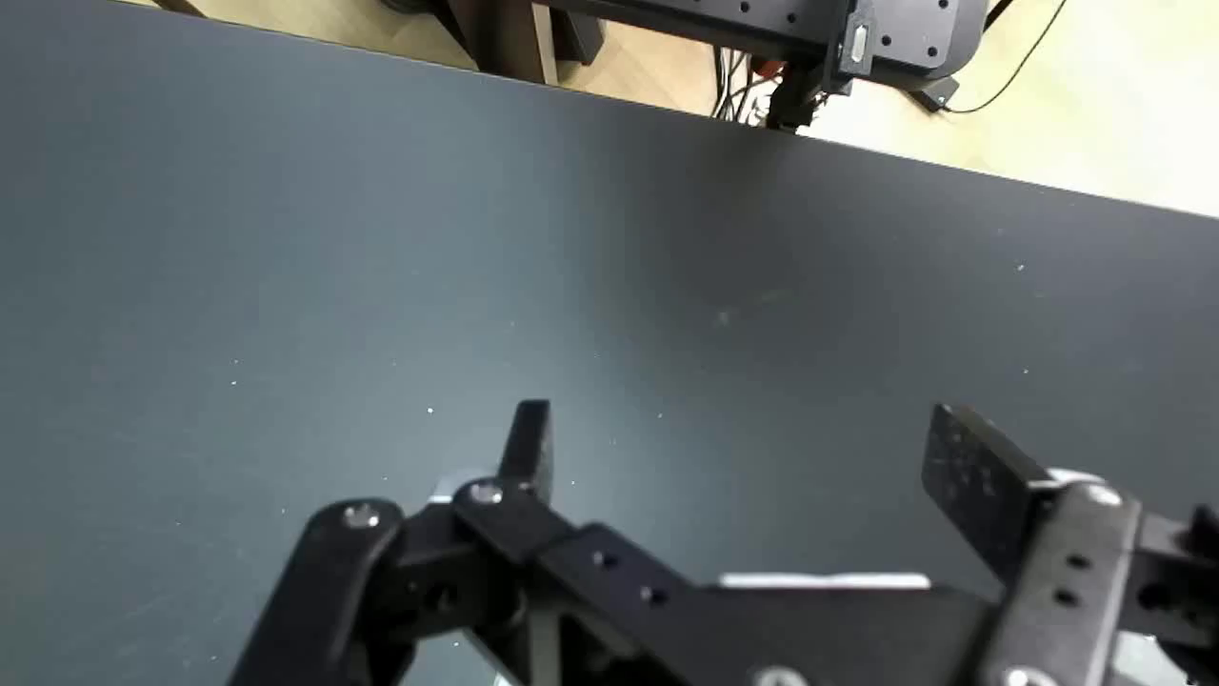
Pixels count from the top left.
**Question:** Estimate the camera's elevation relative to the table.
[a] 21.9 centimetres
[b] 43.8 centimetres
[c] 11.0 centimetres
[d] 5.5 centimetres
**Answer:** [b]

